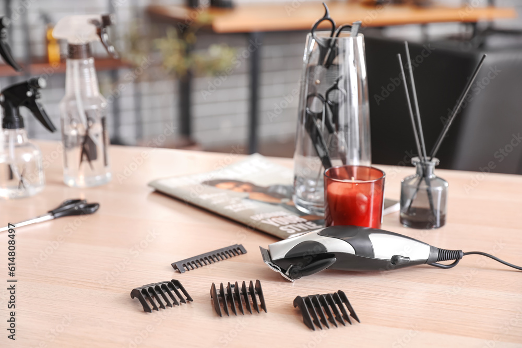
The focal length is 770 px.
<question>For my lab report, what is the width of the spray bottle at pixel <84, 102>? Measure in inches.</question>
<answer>I'd say 2.1 in.</answer>
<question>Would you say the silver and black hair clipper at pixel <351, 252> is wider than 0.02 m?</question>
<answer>yep</answer>
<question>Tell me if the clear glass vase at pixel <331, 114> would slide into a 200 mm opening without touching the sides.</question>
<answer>yep</answer>
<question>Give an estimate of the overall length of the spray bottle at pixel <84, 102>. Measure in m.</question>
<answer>Somewhere around 0.205 m.</answer>
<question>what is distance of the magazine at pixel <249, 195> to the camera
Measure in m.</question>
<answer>Roughly 0.892 m from the viewpoint.</answer>
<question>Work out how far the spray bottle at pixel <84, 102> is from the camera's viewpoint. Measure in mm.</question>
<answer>The spray bottle at pixel <84, 102> sits about 915 mm away.</answer>
